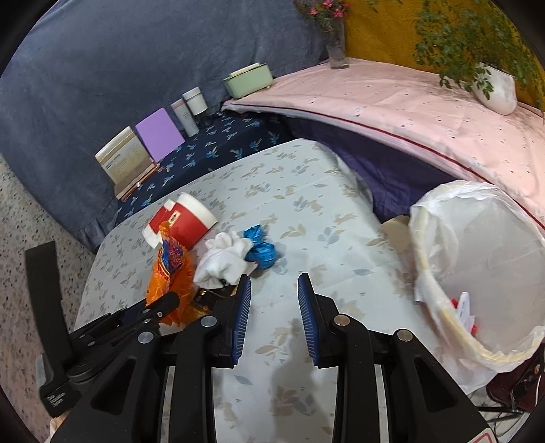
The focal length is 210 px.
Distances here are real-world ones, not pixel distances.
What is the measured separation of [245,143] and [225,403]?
0.721m

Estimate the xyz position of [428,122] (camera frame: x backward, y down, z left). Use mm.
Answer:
(-277, -200, -289)

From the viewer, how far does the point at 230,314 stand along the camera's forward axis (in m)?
0.084

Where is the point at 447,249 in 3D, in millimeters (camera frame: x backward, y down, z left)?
(-260, 34, -285)

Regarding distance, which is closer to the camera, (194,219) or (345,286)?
(345,286)

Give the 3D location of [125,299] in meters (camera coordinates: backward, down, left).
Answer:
(-0.297, 0.127, 0.269)

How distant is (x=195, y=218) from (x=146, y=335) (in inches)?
10.02

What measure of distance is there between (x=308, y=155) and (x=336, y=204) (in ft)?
0.490

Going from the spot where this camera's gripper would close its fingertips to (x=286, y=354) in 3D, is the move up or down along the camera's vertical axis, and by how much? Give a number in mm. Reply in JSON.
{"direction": "down", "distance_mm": 84}

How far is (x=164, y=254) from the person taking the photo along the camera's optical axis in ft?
0.662

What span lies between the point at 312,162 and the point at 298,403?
13.93 inches

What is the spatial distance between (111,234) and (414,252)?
0.714 m

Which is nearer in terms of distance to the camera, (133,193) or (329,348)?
(329,348)

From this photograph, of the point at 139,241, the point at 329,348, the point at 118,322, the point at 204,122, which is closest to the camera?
the point at 329,348

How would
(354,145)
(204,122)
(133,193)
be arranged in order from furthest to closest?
(204,122) > (133,193) > (354,145)

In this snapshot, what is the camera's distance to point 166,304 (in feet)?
0.565

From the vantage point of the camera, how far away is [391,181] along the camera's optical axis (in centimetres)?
56.3

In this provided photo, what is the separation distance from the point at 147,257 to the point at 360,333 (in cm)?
39.4

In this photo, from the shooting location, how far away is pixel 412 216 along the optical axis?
20.1 cm

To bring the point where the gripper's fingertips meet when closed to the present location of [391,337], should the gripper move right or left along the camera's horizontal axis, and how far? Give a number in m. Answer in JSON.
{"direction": "right", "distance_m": 0.045}

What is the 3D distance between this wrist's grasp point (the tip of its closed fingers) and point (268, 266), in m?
0.119

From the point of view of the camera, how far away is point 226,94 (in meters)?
0.846

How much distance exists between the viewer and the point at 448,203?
0.678 feet

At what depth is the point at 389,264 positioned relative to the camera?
0.641 feet

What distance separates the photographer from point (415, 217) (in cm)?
19.6

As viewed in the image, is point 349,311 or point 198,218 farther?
point 198,218

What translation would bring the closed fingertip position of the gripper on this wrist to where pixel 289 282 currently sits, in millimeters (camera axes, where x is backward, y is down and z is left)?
(-98, 22, -16)
